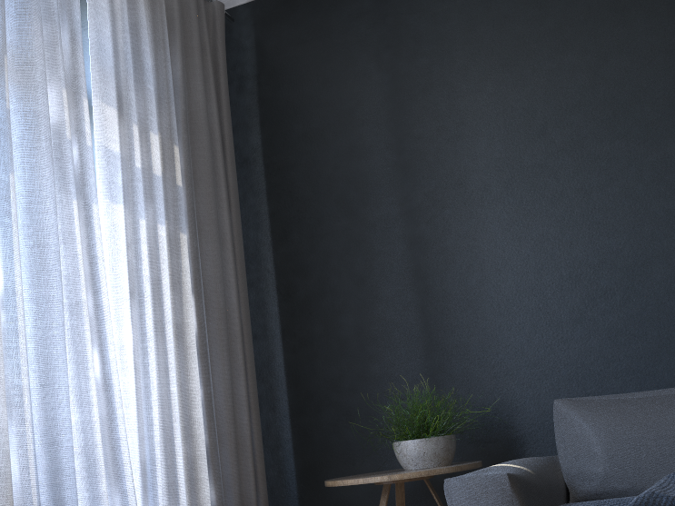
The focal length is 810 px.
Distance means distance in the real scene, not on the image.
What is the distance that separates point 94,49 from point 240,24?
1338 mm

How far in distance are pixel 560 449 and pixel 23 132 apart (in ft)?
6.80

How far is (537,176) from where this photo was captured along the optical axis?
3370 mm

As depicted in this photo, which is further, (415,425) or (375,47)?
(375,47)

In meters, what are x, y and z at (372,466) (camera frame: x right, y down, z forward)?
(0.15, 0.92, 3.42)

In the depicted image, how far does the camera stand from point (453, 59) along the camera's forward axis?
3.62 m

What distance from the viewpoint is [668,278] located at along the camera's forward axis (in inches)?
122

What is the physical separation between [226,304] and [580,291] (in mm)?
1436

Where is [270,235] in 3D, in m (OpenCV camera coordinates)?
(-0.31, -0.08, 3.82)

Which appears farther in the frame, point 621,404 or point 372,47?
point 372,47

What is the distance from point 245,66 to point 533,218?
5.39ft

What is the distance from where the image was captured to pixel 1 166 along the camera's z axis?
228 centimetres

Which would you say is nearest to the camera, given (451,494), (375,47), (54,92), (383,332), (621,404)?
(451,494)

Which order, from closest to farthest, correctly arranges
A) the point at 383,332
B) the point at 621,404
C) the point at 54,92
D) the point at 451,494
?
1. the point at 451,494
2. the point at 54,92
3. the point at 621,404
4. the point at 383,332

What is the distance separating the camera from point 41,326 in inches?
90.6

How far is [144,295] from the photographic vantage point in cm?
275

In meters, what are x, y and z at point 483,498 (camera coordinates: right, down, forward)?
(0.43, 0.73, 2.33)

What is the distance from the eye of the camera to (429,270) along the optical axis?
3482 mm

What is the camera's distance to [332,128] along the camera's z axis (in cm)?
379

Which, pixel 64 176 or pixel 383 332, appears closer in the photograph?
pixel 64 176

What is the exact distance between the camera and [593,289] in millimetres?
3193

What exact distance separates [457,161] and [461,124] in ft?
0.54

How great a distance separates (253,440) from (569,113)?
189 cm
